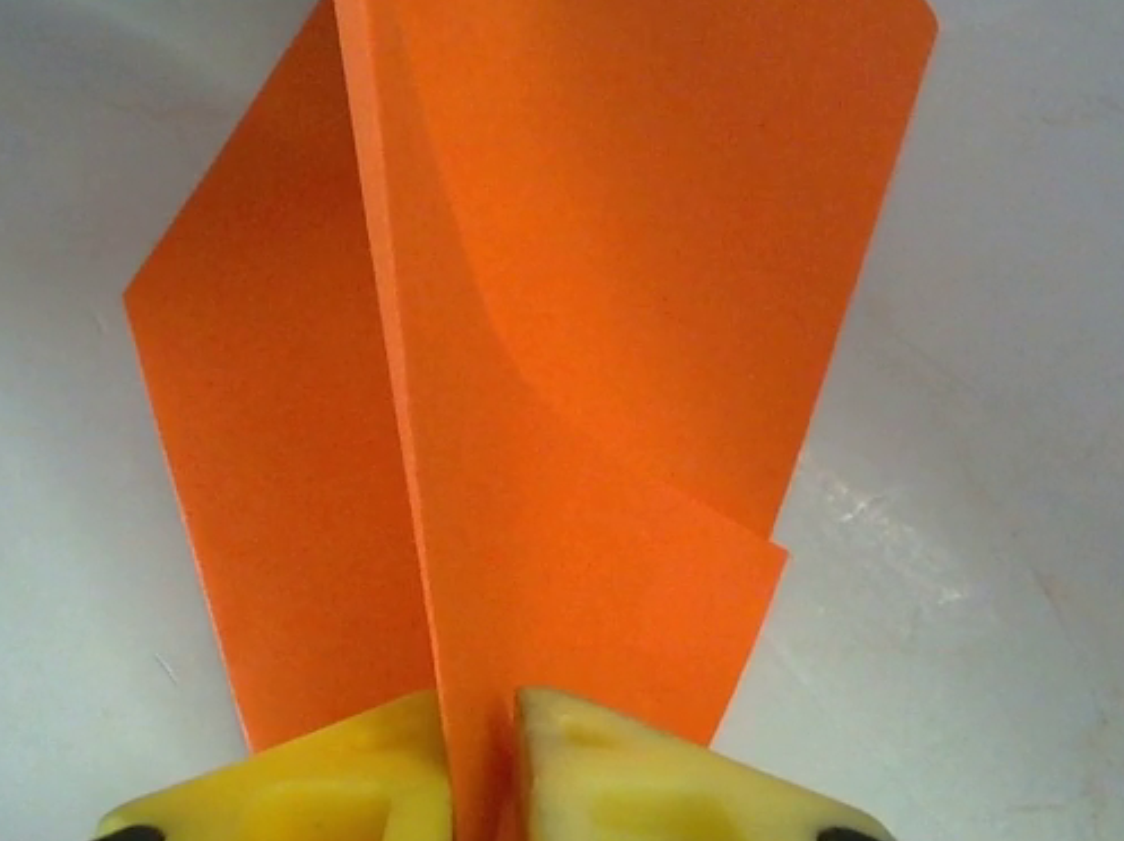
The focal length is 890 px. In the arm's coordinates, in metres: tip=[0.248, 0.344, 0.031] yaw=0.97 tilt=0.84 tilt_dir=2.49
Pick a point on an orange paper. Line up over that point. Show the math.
Orange paper: pixel (632, 91)
Going straight down, the gripper lands at: (492, 735)
Gap right in the image ≈ 0.024 m
Gap up in the image ≈ 0.101 m
Image right, in the arm's axes = (cos(yaw), sin(yaw)) = (cos(0.97), sin(0.97)) = (0.565, 0.825)
Image up, in the arm's axes = (-sin(yaw), cos(yaw)) = (-0.825, 0.565)
Move = gap right × image right + gap up × image up = 0.024 × (0.565, 0.825) + 0.101 × (-0.825, 0.565) = (-0.070, 0.077) m
New position = tip + move = (0.248, 0.344) + (-0.070, 0.077) = (0.178, 0.421) m
Length of the move = √((-0.070)² + 0.077²) = 0.104 m
Lined up before moving (within 0.02 m)? 0.104 ≥ 0.02, so no
